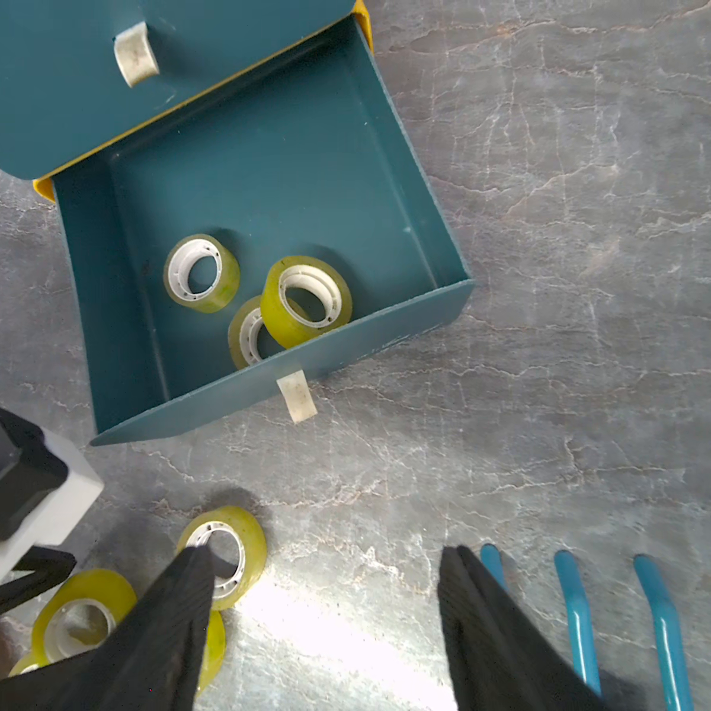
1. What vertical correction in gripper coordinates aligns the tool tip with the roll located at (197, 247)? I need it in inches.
1.1 in up
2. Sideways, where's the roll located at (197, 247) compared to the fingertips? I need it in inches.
3.1 in to the left
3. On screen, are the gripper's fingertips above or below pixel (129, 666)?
above
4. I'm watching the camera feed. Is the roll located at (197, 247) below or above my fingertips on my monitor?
above
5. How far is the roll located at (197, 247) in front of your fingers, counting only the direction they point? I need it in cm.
around 18.2 cm
